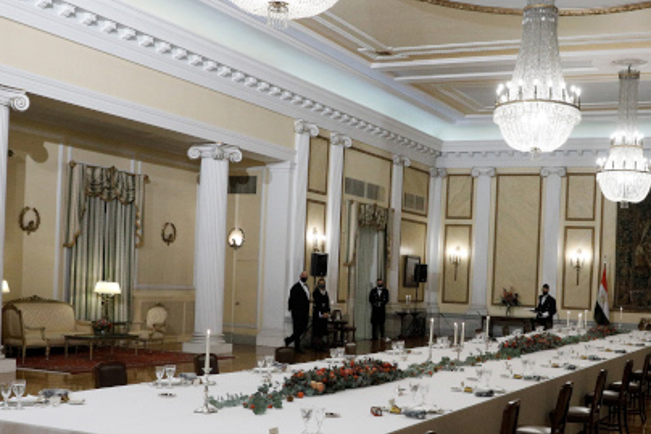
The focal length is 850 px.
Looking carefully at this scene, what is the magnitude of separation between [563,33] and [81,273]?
9.17m

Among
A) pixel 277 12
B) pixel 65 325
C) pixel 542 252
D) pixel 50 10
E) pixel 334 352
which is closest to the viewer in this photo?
pixel 277 12

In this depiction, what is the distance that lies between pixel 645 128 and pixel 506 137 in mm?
11272

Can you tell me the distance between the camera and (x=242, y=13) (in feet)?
44.6

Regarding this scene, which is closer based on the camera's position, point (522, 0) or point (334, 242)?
point (522, 0)

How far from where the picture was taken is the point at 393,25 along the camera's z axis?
541 inches

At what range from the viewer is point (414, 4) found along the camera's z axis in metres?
12.7

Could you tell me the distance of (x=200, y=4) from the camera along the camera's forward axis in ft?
43.8

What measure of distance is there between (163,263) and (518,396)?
11.8 metres

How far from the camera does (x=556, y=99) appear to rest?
9.53 metres

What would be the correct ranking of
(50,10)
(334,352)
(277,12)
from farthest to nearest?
(50,10)
(334,352)
(277,12)

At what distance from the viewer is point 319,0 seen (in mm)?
5923

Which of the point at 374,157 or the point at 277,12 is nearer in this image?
the point at 277,12

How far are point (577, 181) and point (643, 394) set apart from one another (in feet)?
38.5

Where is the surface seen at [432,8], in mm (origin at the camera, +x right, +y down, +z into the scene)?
(1611, -3067, 12856)

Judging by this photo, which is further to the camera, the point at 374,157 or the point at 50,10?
the point at 374,157

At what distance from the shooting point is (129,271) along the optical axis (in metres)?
16.5

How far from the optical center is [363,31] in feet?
46.7

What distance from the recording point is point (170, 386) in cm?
606

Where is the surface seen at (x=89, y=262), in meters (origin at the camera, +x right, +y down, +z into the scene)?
(-4.11, 0.83, 15.73)

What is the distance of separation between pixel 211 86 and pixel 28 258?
4.19 m

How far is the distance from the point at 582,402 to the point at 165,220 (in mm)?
10959

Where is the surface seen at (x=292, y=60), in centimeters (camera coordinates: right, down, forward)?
(-55, -280, 1594)
